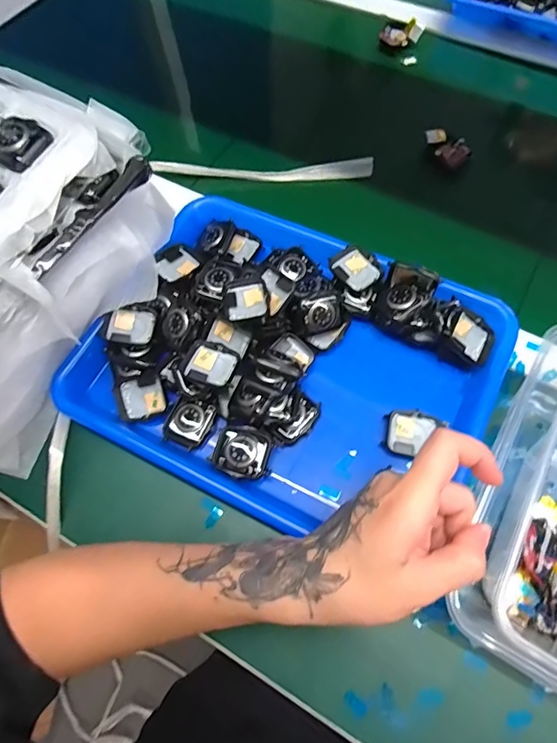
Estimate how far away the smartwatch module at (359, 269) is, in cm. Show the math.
Edges: (337, 253), (374, 285)
Physical size ~ 4.4 cm
Size in pixels = sqrt((374 - 337)**2 + (285 - 253)**2) = 49 px
Focal length ~ 430 px
Depth = focal length * physical size / size in pixels = 430 * 4.4 / 49 = 38.6 cm
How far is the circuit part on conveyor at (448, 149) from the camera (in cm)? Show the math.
Edges: (432, 128), (458, 169)
Physical size ~ 5.4 cm
Size in pixels = sqrt((458 - 432)**2 + (169 - 128)**2) = 49 px
Depth = focal length * physical size / size in pixels = 430 * 5.4 / 49 = 47.4 cm
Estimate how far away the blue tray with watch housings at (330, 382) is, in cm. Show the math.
Edges: (164, 246), (506, 373)
Physical size ~ 30.8 cm
Size in pixels = sqrt((506 - 164)**2 + (373 - 246)**2) = 365 px
Depth = focal length * physical size / size in pixels = 430 * 30.8 / 365 = 36.3 cm
